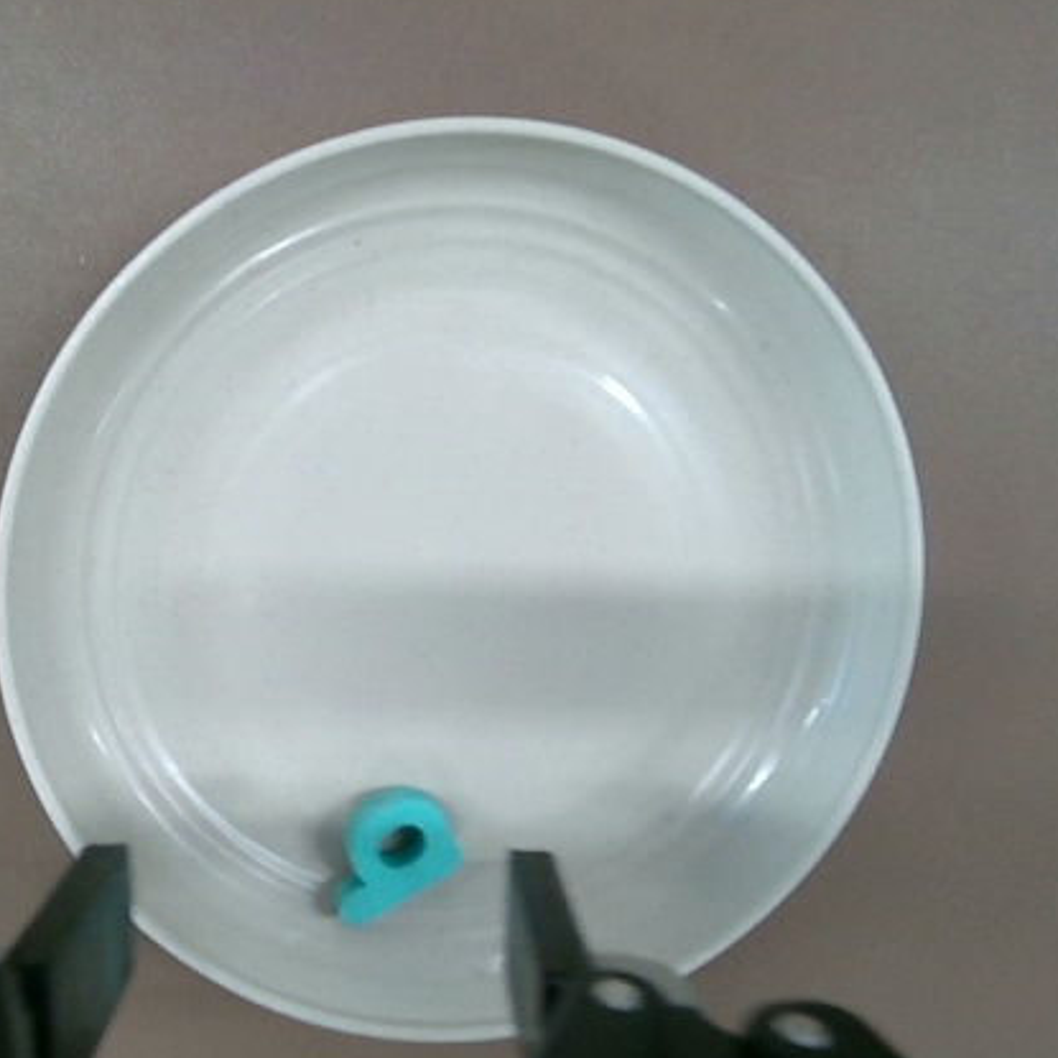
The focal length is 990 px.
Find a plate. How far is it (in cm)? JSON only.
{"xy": [470, 470], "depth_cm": 22.3}
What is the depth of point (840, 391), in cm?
21.3
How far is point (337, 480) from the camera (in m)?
0.221
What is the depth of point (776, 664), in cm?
23.2
